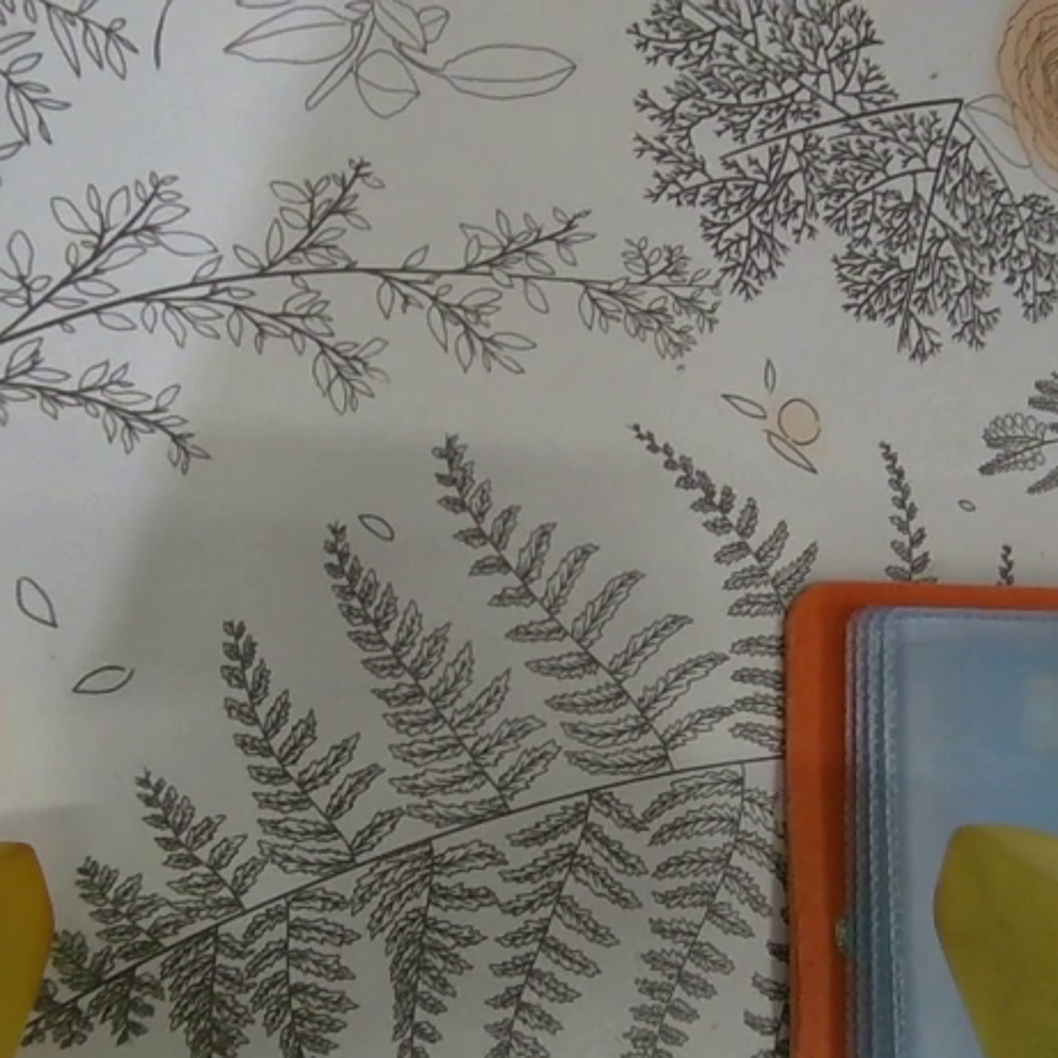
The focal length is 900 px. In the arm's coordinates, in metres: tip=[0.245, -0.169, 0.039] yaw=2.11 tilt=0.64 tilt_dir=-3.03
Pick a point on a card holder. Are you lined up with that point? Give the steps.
Card holder: pixel (1045, 721)
Spot straight below the gripper: (431, 835)
Gap right in the picture ~ 0.090 m
Gap up in the picture ~ 0.012 m
Picture right, in the arm's axes = (cos(yaw), sin(yaw)) = (cos(2.11), sin(2.11)) = (-0.513, 0.858)
Picture up, in the arm's axes = (-sin(yaw), cos(yaw)) = (-0.858, -0.513)
Move = gap right * picture right + gap up * picture up = 0.090 * (-0.513, 0.858) + 0.012 * (-0.858, -0.513) = (-0.056, 0.071) m
Target = tip + move = (0.245, -0.169) + (-0.056, 0.071) = (0.189, -0.098) m
Distance to move = sqrt((-0.056)**2 + 0.071**2) = 0.090 m
Lined up (within 0.02 m)? 0.090 >= 0.02, so no
